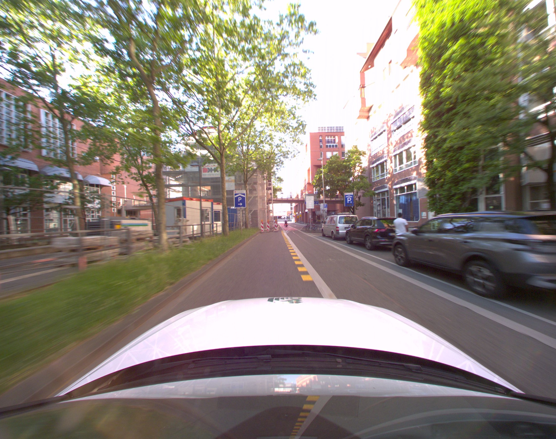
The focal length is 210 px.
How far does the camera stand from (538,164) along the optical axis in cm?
767

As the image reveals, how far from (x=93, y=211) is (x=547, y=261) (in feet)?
151

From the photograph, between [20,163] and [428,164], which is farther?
[20,163]

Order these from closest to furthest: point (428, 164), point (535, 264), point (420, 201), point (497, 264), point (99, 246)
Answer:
point (535, 264) → point (497, 264) → point (99, 246) → point (428, 164) → point (420, 201)

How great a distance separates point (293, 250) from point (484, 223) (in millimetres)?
7252

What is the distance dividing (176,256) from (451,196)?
615 inches

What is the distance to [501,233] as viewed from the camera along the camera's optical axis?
3820 millimetres

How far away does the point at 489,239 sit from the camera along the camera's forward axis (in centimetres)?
392

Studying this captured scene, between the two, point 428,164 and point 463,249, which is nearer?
point 463,249

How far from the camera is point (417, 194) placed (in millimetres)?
16855

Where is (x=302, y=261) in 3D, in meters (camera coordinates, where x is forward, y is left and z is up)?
(7.53, -0.73, -1.56)

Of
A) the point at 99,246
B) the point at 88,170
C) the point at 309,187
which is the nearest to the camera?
the point at 99,246

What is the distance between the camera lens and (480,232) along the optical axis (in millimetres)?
4212

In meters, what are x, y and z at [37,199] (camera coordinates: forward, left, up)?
(21.22, 24.93, 1.95)

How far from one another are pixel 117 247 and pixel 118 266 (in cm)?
232

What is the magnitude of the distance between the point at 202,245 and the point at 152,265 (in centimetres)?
407

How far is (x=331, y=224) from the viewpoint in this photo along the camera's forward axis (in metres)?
16.3

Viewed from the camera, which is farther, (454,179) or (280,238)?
(280,238)

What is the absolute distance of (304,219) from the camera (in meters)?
68.3

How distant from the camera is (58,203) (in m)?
27.9

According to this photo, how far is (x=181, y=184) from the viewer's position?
1221 inches

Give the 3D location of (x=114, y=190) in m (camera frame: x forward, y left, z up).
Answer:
(38.15, 30.63, 4.99)

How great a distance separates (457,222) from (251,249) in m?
8.51
